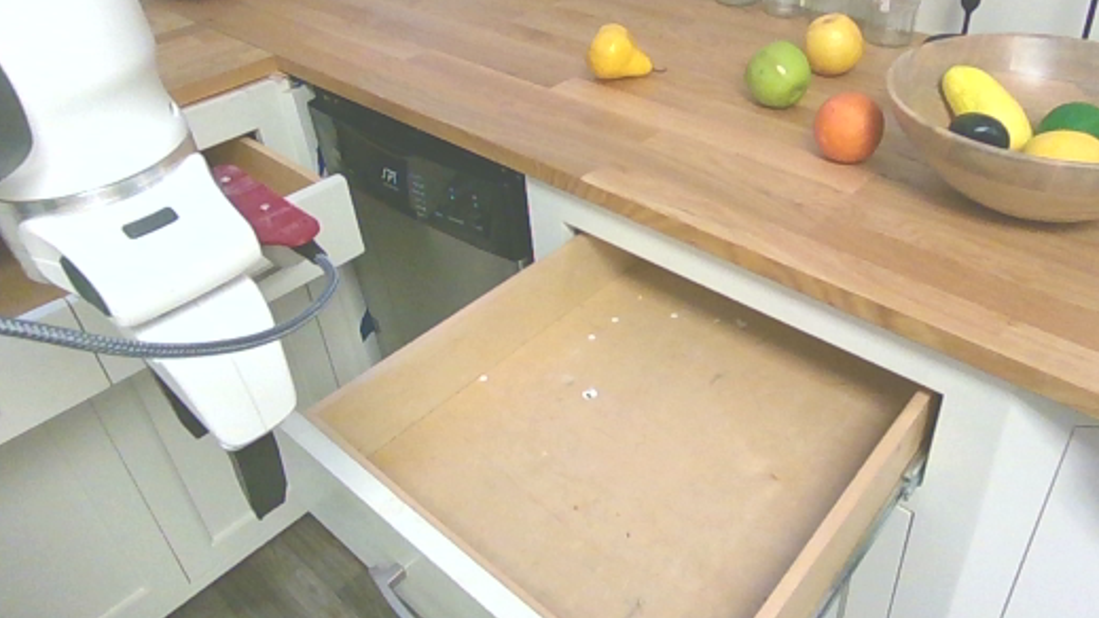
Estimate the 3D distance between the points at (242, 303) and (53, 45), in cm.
12.8
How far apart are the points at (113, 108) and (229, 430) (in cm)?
15.2
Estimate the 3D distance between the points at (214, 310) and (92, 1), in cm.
13.8
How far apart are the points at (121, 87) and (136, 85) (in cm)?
0.8
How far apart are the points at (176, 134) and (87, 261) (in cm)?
7.1
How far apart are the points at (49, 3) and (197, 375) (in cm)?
16.3
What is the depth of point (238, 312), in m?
0.369
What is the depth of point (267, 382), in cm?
38.3
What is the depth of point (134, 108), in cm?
36.0
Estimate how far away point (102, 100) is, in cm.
34.4
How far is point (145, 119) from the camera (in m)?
0.365
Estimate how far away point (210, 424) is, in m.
0.370
